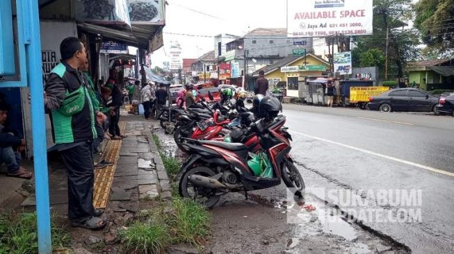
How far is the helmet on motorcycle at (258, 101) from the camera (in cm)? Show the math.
Endpoints: (261, 94), (253, 106)
Physical size ≈ 23.9 cm
Size in the image = √((261 - 253)² + (106 - 94)²) = 14 px
Focal length ≈ 410 px
Depth = focal length × physical size / size in the image = 410 × 23.9 / 14 = 699.9 cm
